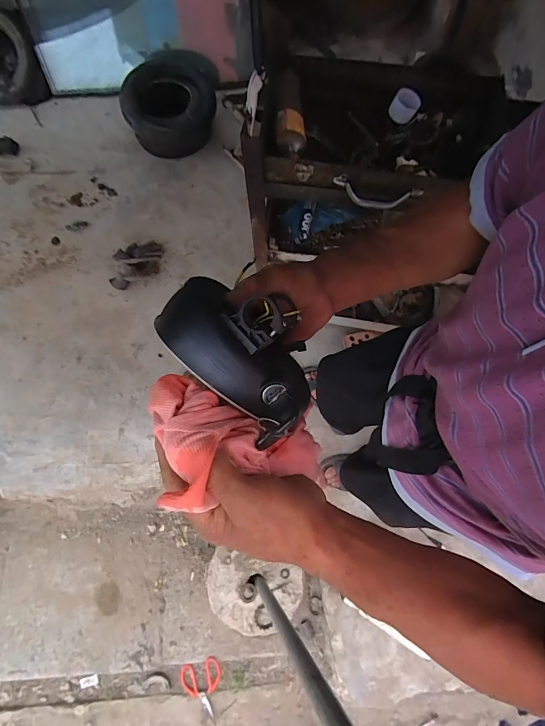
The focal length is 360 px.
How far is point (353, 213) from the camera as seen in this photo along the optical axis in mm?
1025

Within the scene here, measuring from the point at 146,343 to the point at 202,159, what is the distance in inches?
35.90

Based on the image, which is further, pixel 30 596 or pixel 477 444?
pixel 30 596

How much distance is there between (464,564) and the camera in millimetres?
323

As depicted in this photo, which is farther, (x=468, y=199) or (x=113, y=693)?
(x=113, y=693)

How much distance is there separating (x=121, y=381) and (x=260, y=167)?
3.128 ft

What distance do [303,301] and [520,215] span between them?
18.2 centimetres

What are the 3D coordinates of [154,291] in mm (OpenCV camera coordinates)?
(-467, -283, 1423)

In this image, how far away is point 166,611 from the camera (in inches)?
53.59

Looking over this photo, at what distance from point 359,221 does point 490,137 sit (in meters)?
0.35

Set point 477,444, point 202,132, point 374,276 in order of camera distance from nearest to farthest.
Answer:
point 477,444 < point 374,276 < point 202,132

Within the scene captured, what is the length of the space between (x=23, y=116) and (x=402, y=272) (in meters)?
2.15

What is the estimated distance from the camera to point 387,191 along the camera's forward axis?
0.72 meters

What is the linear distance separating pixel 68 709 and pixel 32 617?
13.05 inches

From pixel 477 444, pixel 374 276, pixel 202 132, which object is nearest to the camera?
pixel 477 444

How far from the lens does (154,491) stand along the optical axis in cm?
134.6

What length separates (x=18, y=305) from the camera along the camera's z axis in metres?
1.45

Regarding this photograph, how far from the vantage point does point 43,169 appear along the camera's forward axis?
5.400 ft

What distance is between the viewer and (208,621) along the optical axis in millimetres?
1360

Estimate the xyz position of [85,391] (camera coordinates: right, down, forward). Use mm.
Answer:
(-705, 107, 1351)

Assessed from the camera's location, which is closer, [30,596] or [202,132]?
[30,596]

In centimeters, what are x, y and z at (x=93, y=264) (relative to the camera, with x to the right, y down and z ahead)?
(-74.5, -41.3, 149.8)

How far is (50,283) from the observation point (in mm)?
1484
